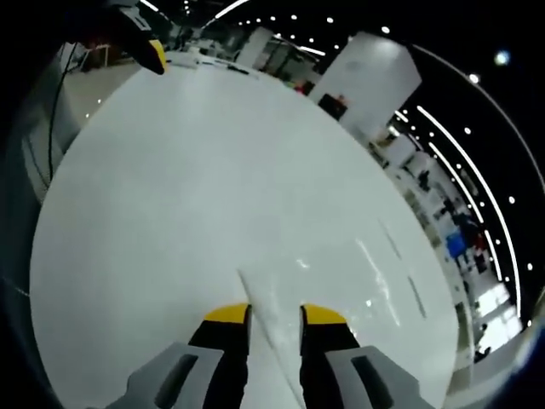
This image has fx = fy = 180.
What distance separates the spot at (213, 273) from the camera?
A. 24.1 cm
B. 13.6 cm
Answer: B
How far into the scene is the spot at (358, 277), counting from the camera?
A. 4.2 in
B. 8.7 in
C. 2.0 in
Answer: B
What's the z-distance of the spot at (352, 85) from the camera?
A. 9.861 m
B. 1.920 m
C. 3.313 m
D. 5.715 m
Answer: B
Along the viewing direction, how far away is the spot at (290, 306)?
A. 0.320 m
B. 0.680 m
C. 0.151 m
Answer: C
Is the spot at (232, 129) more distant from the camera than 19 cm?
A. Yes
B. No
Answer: A
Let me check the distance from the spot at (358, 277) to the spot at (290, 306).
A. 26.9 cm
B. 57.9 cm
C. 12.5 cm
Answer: C
